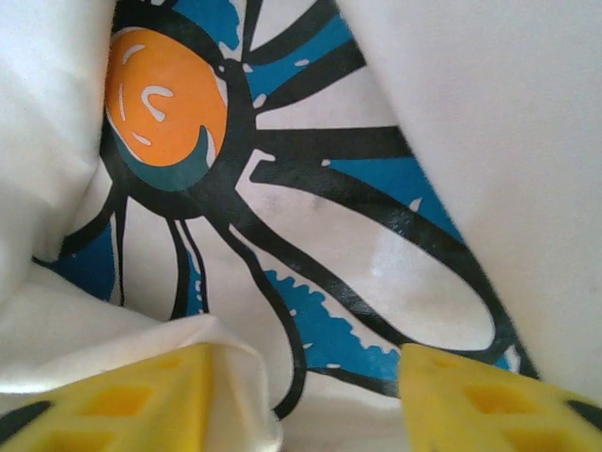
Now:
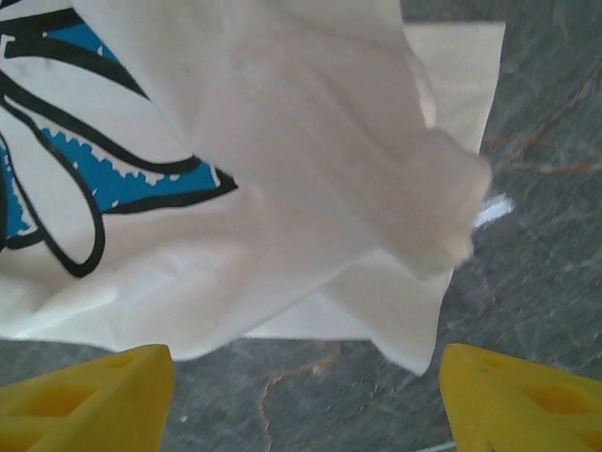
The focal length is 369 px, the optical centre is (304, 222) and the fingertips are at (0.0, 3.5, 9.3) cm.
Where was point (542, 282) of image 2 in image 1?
out of view
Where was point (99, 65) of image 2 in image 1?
[400, 220]
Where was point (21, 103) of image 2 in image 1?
[249, 237]
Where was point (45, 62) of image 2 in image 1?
[314, 200]
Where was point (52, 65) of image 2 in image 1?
[323, 205]
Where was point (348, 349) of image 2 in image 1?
out of view
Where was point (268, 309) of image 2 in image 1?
out of view
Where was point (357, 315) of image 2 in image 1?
out of view
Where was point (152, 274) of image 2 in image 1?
out of view
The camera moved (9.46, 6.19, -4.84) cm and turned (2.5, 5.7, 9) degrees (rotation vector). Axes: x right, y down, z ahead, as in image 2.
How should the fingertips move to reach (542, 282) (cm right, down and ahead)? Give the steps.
In image 1: out of view, so can't triangulate
Depth by eye ≈ 15.8 cm
Right of the camera = (x − centre x) × depth / focal length = (542 − 304) × 15.8 / 369 = 10.2 cm
Down from the camera = (y − centre y) × depth / focal length = (282 − 222) × 15.8 / 369 = 2.6 cm
From the fingertips = (right, down, depth) − fingertips = (10.2, 2.6, 15.8) − (0.0, 3.5, 9.3) = (10.2, -0.9, 6.5) cm
Between the fingers? no
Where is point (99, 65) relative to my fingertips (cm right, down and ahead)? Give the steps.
In image 1: (400, 220)
Lens distortion: small
With the camera's turn undone = (400, 220) rotated by (-2.5, -5.7, -9) degrees = (362, 224)
Shift in x = 362 − 99 = 263 px
Pixels from centre = 362 − 304 = 58 px
Depth = (focal length × move right − pixels from centre × move ahead) / shift = (369 × 9.46 − 58 × (-4.84)) / 263 = (3490.74 − (-280.72)) / 263 = 3771.46 / 263 = 14.3 cm
Right of the camera ≈ -8.1 cm
Down from the camera ≈ -6.2 cm
From the fingertips = (right, down, depth) − fingertips = (-8.1, -6.2, 14.3) − (0.0, 3.5, 9.3) = (-8.1, -9.7, 5.0) cm
Between the fingers? no
